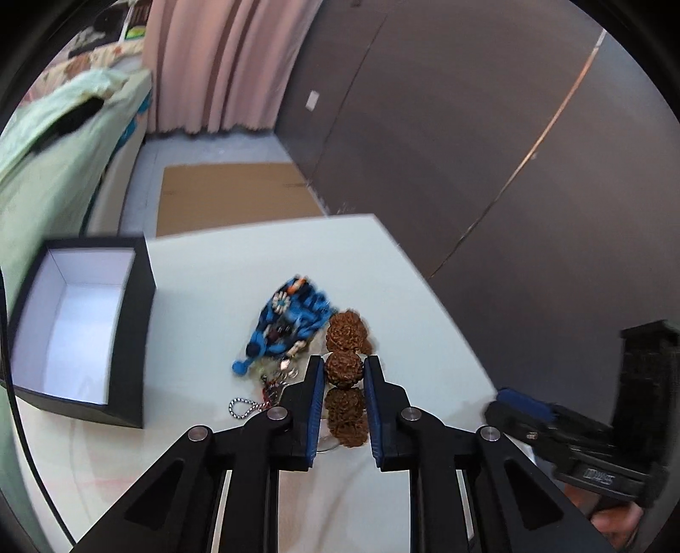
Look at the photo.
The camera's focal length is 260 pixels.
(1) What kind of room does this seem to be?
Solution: Probably a bedroom
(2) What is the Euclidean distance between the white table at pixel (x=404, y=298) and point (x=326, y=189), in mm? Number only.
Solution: 913
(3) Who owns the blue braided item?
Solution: Can't tell from the photo
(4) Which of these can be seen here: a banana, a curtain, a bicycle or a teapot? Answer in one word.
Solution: Curtain
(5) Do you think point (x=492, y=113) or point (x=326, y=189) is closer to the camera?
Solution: point (x=492, y=113)
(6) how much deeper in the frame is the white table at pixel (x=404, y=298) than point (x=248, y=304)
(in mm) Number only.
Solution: 65
